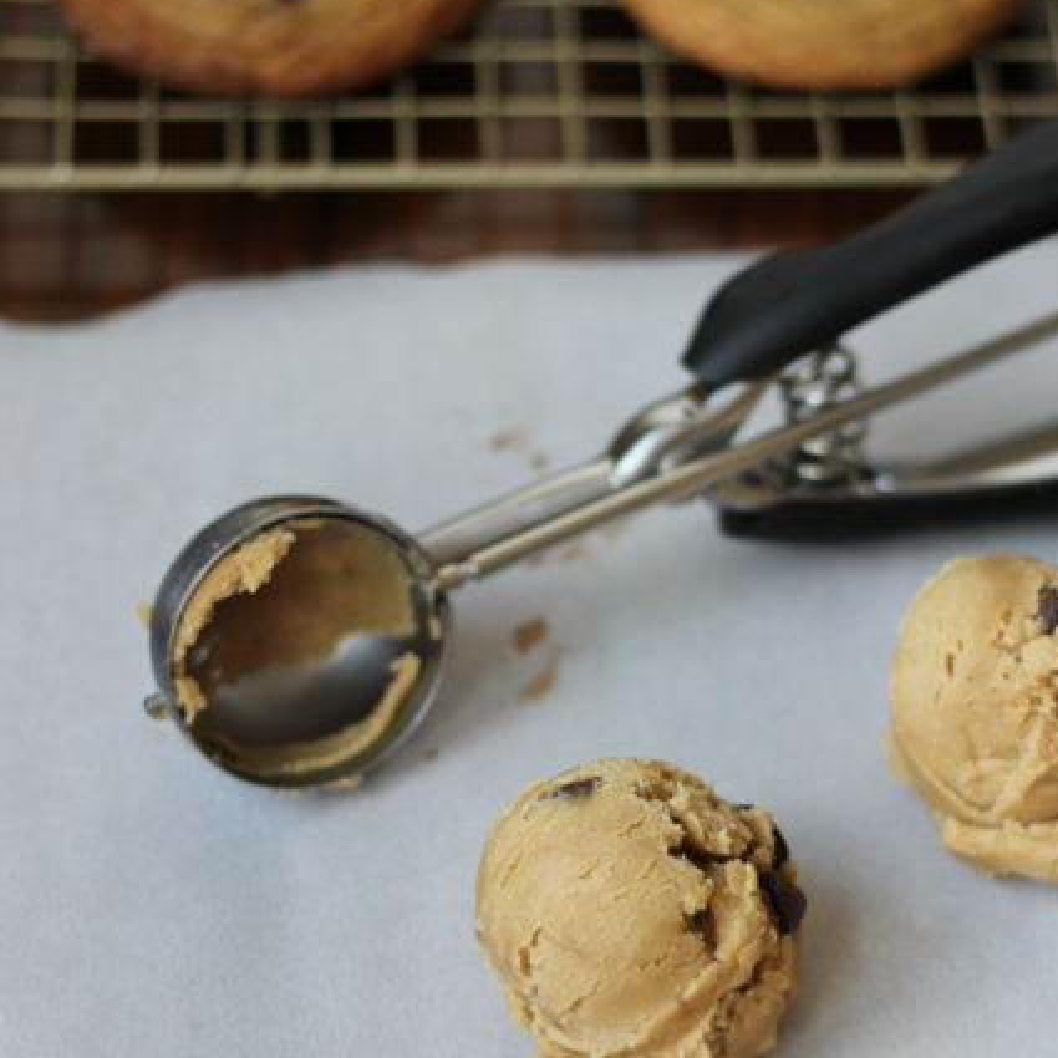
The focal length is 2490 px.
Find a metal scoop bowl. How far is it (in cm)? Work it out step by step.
Position in the image: (297, 641)
Edges: (148, 705), (434, 583)
Size in the image = sqrt((434 - 148)^2 + (705 - 583)^2) = 311 px
True size ≈ 4.1 cm
Depth = focal length * true size / size in the image = 2490 * 4.1 / 311 = 32.8 cm
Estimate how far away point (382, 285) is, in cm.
38.1
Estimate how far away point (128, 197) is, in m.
0.396
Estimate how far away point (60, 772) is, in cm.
33.4
